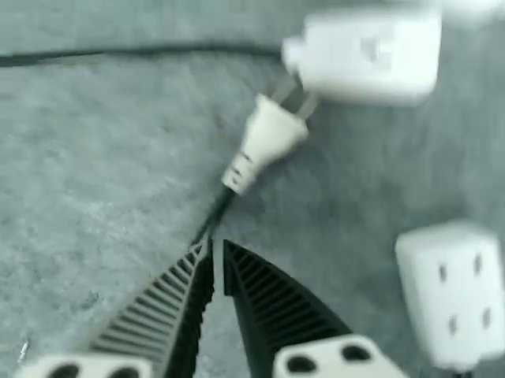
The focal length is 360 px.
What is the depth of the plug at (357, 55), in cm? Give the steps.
Physical size ≈ 5.7 cm
Edge pixels: (282, 55), (438, 55)
Apparent size = 438 − 282 = 156 px
Depth = focal length × physical size / apparent size = 360 × 5.7 / 156 = 13.2 cm
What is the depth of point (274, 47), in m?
0.16
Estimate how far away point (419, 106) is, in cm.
15.3
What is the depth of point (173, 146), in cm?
15.8
